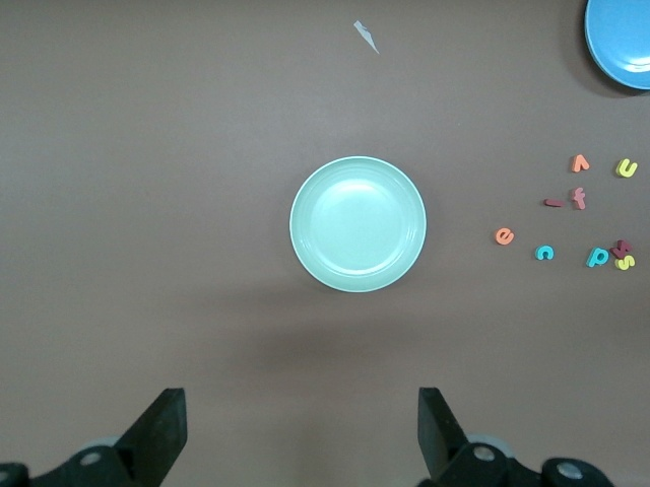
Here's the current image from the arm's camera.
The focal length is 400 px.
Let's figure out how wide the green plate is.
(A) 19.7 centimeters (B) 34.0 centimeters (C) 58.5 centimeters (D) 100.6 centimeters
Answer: A
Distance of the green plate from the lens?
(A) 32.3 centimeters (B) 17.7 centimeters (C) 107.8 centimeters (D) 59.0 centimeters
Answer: D
